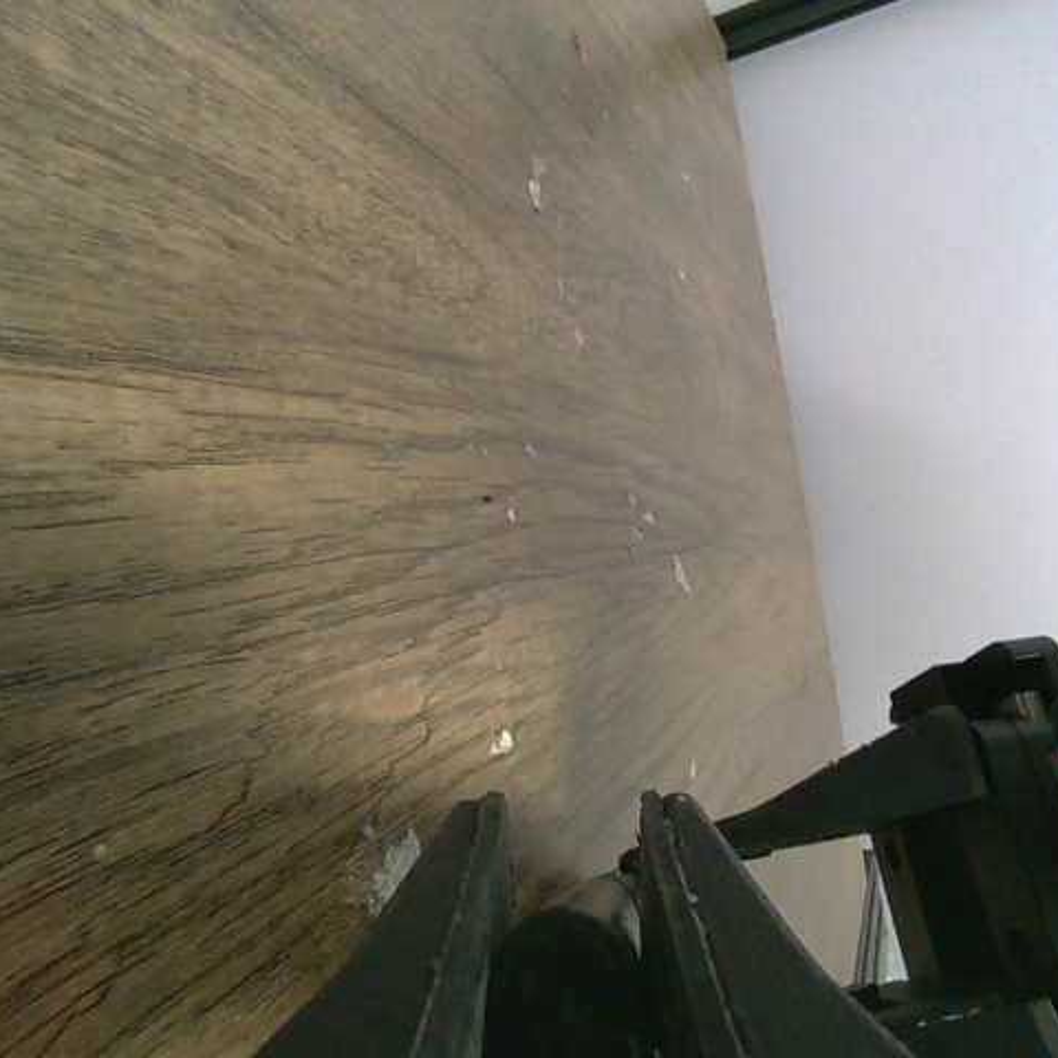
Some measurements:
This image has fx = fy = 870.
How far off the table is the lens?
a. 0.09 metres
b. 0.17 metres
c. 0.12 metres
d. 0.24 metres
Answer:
a
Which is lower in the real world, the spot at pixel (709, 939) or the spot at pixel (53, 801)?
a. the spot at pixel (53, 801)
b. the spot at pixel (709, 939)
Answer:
a
